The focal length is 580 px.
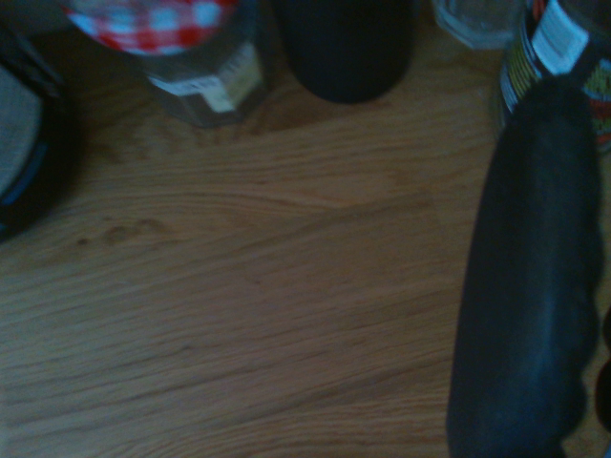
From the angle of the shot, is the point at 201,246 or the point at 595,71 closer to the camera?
the point at 595,71

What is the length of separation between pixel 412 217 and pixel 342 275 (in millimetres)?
49

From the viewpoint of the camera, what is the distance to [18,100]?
10.46 inches

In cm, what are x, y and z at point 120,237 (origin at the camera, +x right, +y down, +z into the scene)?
(-10.2, 0.7, 31.9)

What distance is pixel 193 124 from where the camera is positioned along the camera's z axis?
0.330 metres

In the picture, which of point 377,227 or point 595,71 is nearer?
point 595,71

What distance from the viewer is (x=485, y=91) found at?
327 millimetres

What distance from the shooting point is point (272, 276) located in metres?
0.308

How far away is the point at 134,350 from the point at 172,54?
0.499ft

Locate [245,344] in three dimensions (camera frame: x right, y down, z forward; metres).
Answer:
(-0.031, 0.063, 0.300)

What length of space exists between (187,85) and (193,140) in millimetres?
54

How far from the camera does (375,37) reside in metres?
0.276

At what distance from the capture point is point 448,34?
33.6cm

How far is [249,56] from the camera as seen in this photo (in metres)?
0.286

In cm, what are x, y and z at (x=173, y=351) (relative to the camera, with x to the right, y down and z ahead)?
(-6.9, 6.6, 30.2)

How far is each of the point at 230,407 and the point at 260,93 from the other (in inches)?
6.65

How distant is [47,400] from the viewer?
30.1 cm

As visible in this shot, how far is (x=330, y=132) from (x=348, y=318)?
104 millimetres

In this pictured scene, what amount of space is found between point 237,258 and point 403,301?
91 millimetres

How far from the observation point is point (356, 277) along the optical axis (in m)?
0.305

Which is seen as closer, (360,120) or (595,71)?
(595,71)
